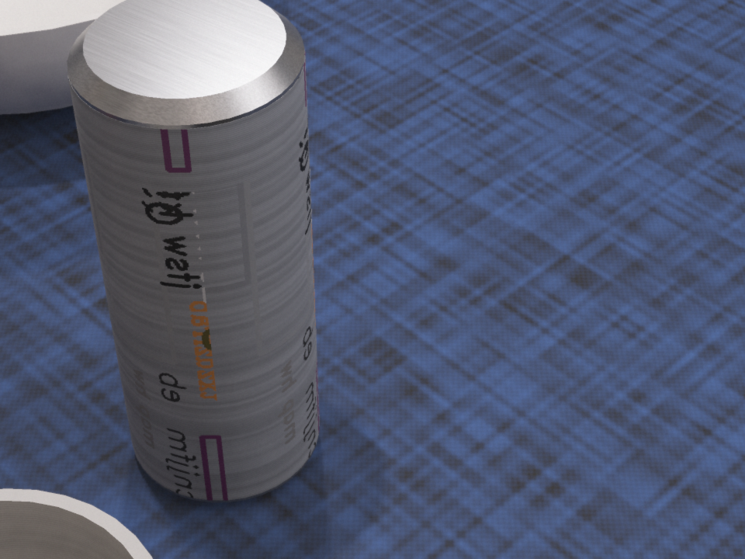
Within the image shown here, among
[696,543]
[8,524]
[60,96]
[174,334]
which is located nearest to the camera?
[8,524]

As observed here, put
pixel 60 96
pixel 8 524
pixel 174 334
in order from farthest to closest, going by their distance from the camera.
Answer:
1. pixel 60 96
2. pixel 174 334
3. pixel 8 524

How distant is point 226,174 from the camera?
310mm

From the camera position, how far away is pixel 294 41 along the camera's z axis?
318 millimetres

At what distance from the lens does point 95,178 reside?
0.322 m

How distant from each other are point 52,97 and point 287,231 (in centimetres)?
17.8

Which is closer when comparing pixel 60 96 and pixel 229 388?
pixel 229 388

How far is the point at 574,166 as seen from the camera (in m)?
0.499

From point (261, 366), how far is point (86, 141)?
0.074 m

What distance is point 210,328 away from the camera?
1.114 ft

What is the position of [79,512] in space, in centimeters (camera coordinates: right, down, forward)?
(-5.7, 4.6, 27.8)

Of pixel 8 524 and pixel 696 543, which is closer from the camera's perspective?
pixel 8 524

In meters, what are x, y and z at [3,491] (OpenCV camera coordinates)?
(-0.073, 0.042, 0.281)

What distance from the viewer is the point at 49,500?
0.280 m

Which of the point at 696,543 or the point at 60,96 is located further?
the point at 60,96

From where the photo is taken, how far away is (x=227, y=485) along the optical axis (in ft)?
1.245

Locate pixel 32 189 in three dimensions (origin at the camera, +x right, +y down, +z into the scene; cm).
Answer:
(-11.7, -3.1, 49.0)

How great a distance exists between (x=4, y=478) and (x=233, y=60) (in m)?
0.152

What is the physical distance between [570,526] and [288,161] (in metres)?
0.133

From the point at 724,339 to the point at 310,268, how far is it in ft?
0.489

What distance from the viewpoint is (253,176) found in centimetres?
31.4

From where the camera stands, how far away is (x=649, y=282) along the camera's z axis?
45.5 centimetres

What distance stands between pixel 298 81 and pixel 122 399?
5.60 inches
